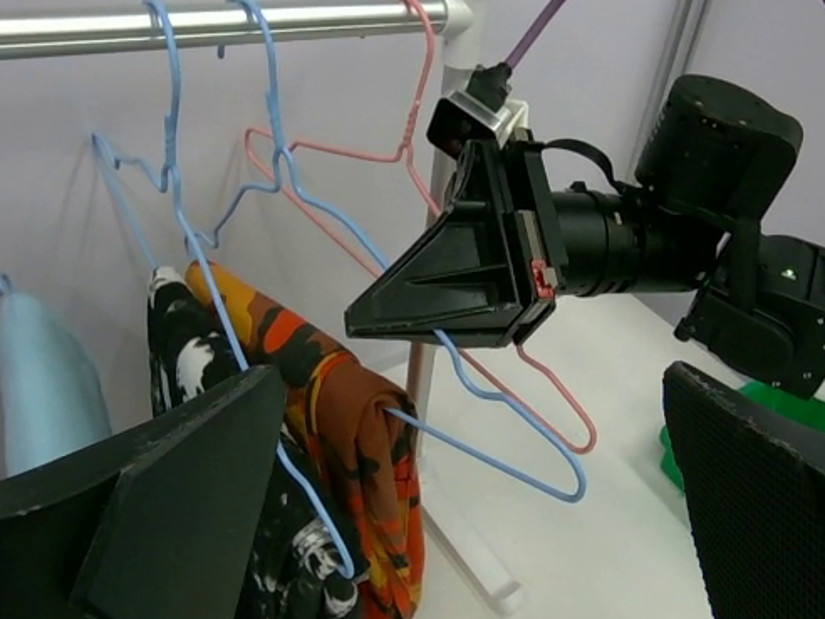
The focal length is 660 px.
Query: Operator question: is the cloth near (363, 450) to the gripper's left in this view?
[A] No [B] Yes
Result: [B] Yes
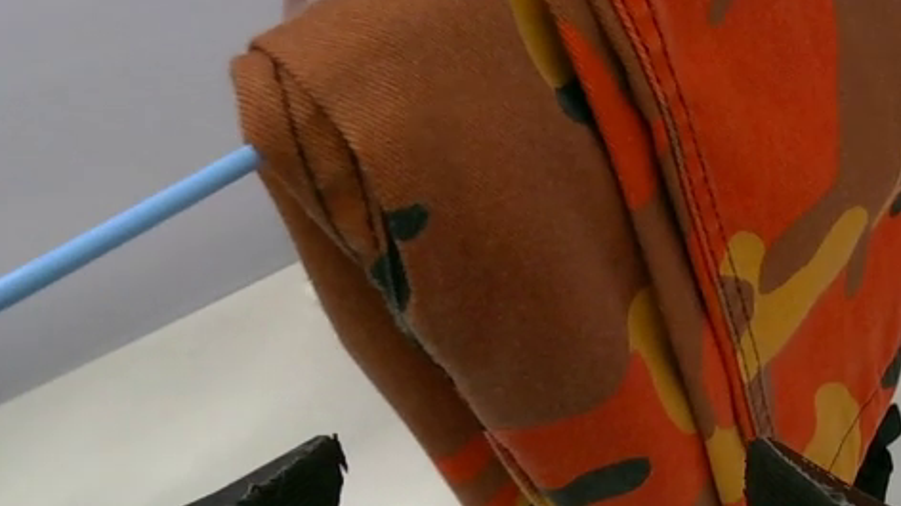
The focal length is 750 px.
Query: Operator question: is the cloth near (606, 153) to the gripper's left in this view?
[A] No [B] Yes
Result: [A] No
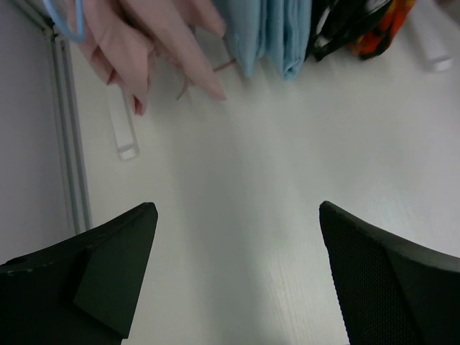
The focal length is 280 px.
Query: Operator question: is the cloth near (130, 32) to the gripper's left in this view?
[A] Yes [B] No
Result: [A] Yes
